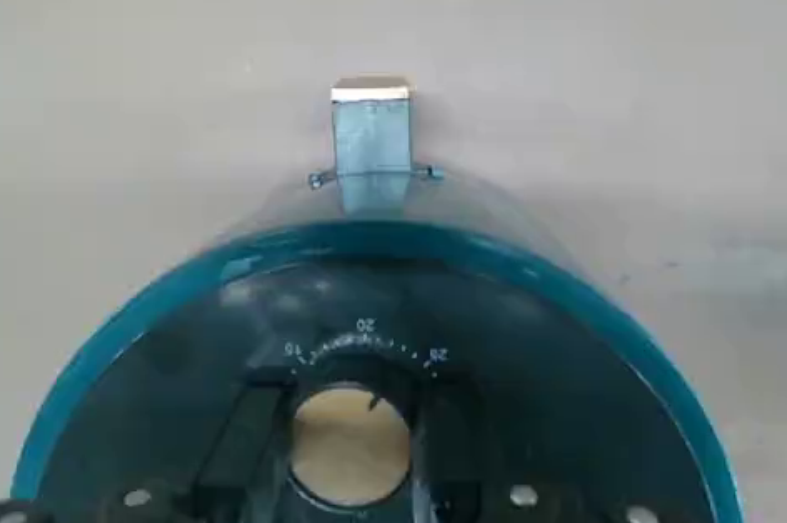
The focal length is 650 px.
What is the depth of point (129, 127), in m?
0.429
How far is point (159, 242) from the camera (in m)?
0.437
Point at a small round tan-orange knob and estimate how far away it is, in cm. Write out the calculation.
Pixel: (352, 442)
Edge pixels: (350, 385), (350, 505)
Size in the image = 505 - 385 = 120 px
Physical size: about 3.0 cm
Depth = focal length * physical size / size in the image = 650 * 3.0 / 120 = 16.2 cm
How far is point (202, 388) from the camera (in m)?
0.173
